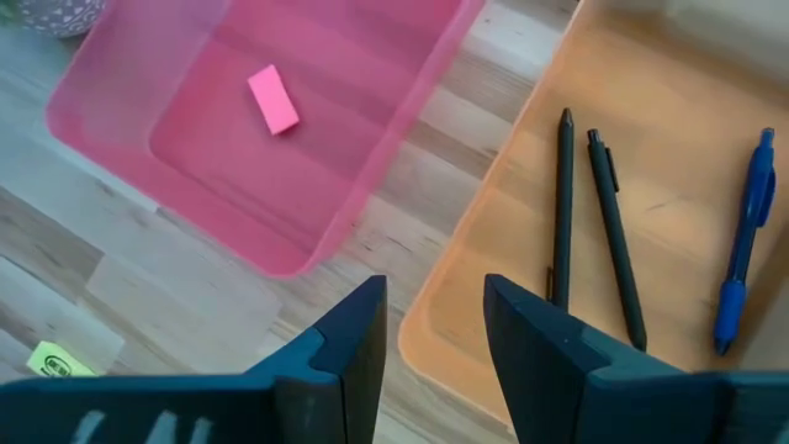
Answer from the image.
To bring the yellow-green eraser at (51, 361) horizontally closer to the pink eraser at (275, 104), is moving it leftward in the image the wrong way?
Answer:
yes
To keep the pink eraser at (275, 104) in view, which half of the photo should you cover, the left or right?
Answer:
right
